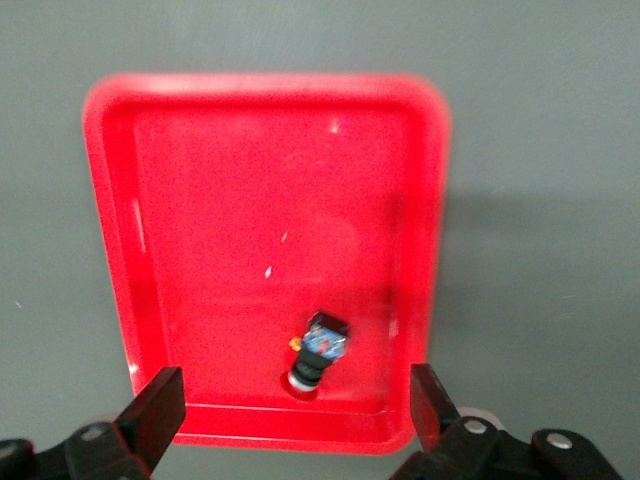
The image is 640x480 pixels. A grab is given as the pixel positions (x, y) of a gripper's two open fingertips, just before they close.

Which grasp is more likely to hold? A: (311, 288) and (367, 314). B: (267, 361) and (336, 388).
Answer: B

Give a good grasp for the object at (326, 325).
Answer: [[288, 350], [330, 373]]

